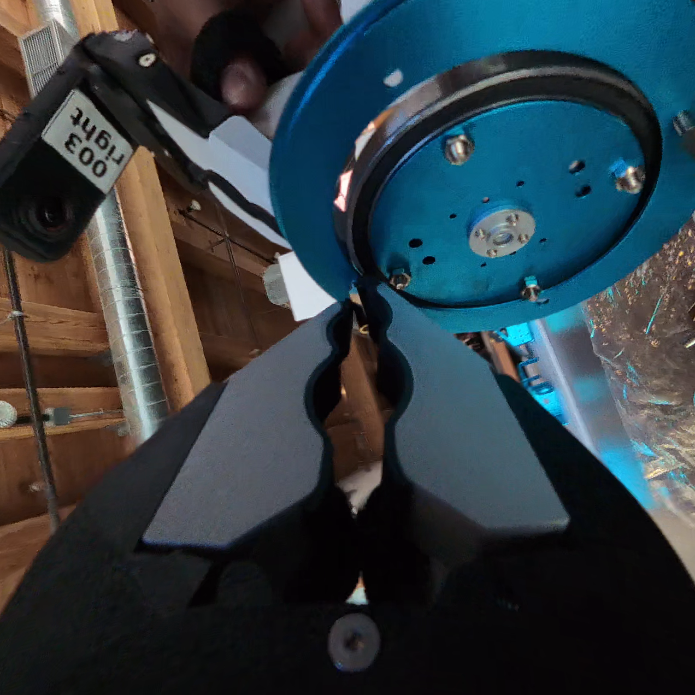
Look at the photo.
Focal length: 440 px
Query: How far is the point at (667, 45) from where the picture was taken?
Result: 8.8 cm
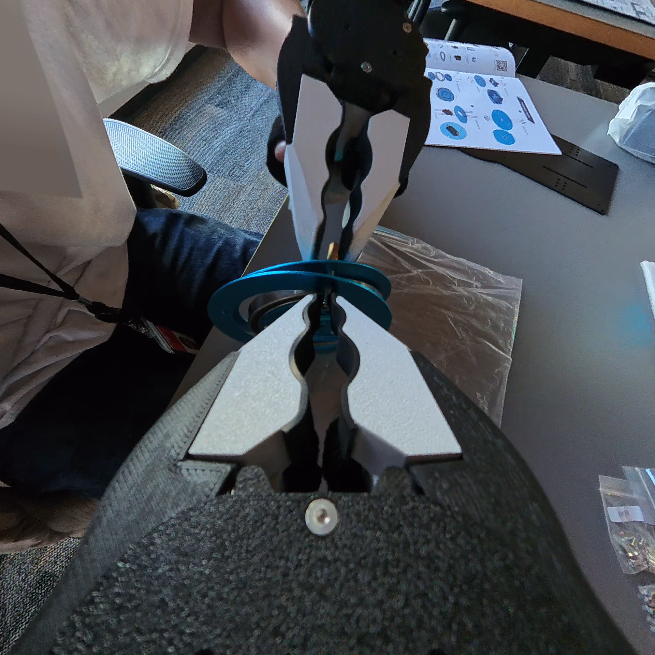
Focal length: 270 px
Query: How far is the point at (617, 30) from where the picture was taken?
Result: 66.8 cm
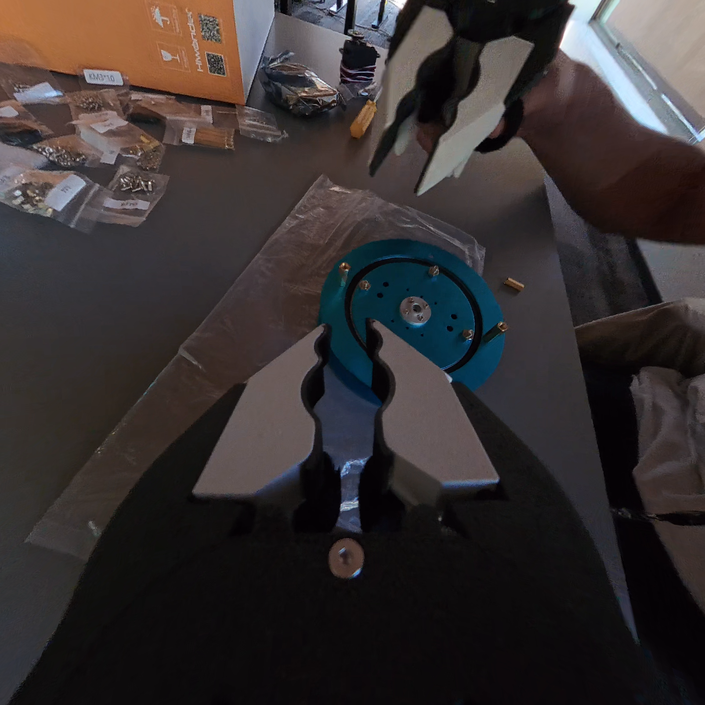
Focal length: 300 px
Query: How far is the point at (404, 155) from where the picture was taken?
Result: 33.7 cm
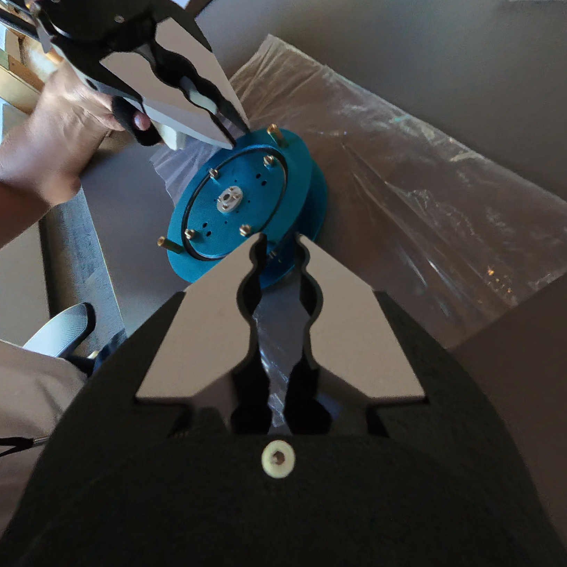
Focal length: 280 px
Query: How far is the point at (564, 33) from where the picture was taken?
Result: 13.8 cm
